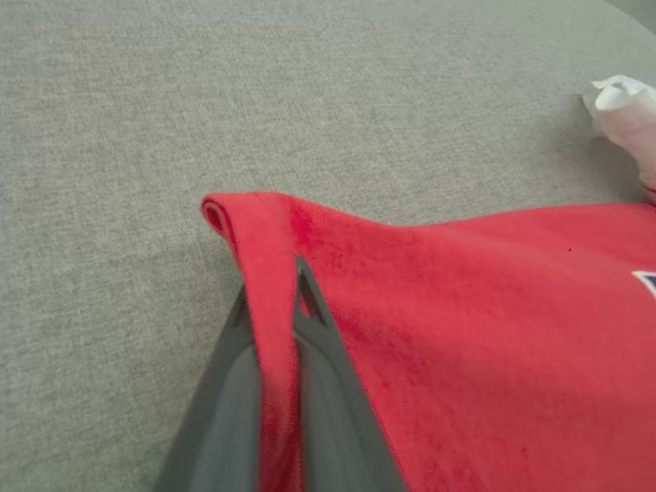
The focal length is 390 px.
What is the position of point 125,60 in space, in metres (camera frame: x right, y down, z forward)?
(-0.082, -0.076, 0.146)

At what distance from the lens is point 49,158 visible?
0.113 m

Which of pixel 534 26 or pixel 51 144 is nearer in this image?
pixel 51 144

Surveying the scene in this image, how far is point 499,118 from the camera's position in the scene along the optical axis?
222 mm

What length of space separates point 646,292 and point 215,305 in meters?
0.137

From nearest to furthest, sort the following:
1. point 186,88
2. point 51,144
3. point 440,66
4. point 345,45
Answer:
point 51,144, point 186,88, point 345,45, point 440,66

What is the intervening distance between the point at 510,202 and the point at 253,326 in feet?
0.490

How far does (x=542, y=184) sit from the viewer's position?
0.671ft

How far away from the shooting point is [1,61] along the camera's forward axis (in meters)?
0.124

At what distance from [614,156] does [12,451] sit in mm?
305

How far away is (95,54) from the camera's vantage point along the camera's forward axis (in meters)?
0.142

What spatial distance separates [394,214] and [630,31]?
17.80 inches

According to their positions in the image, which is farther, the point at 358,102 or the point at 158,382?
the point at 358,102

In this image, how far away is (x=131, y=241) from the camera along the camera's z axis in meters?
0.110

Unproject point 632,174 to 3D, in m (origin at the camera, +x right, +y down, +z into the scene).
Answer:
(0.170, -0.041, 0.243)

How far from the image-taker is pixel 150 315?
4.03 inches

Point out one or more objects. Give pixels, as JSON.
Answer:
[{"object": "red fabric", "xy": [476, 355]}]

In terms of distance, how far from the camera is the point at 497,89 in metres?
0.240
